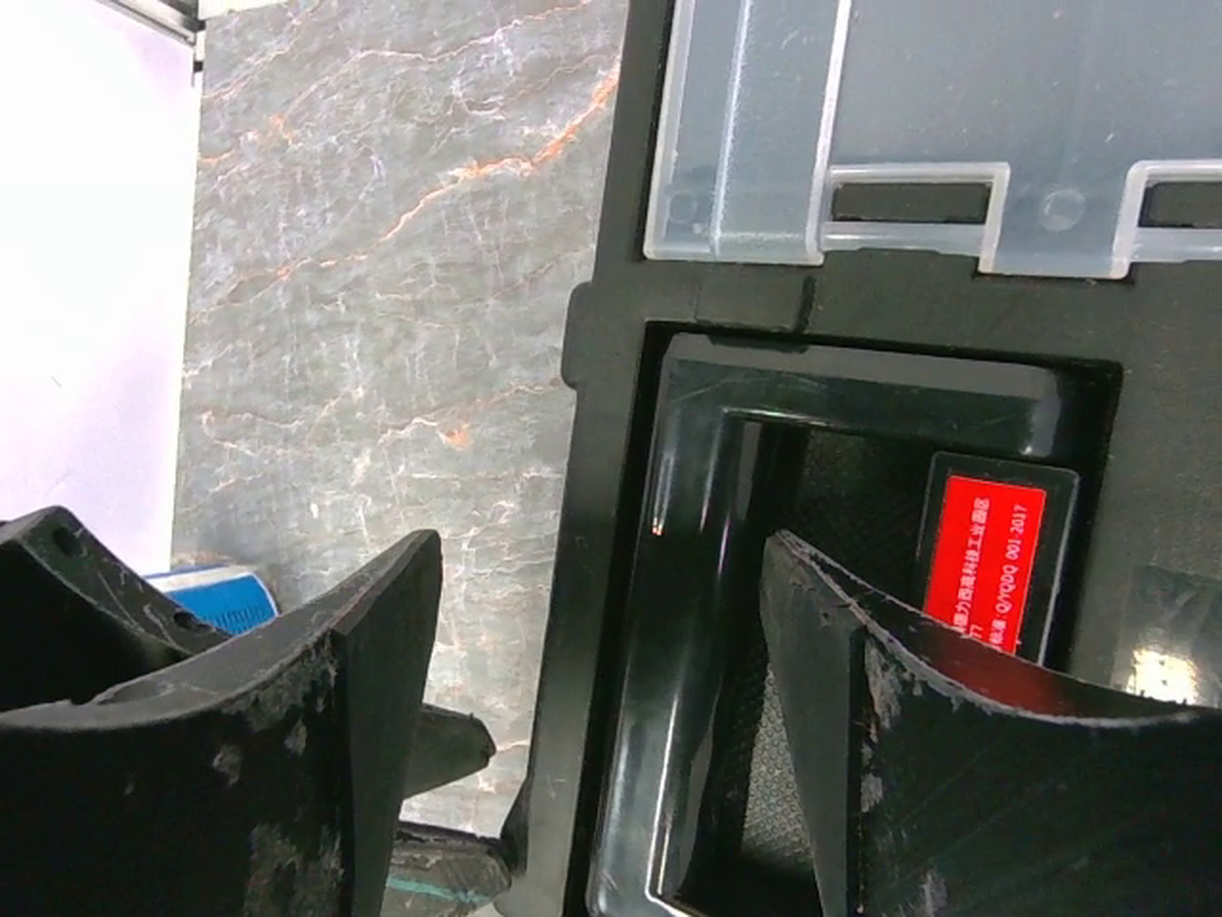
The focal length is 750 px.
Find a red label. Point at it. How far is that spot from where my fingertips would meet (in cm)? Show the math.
Where the fingertips would meet: at (597, 549), depth ≈ 14.9 cm
Red label: at (969, 568), depth ≈ 15.2 cm
Forward = object depth - fingertip depth = 15.2 - 14.9 = 0.3 cm
Right of the fingertips ≈ 7.6 cm
Down from the fingertips ≈ 0.4 cm
Straight-line distance = √(forward² + right² + down²) = √(0.3² + 7.6² + 0.4²) = 7.6 cm
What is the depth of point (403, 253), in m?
0.444
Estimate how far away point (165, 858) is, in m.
0.060
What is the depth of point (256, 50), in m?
0.502
